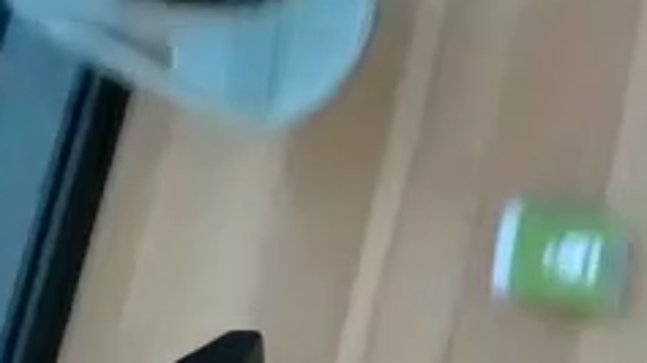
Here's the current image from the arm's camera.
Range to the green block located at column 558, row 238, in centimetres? 29.1
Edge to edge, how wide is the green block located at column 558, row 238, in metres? 0.043
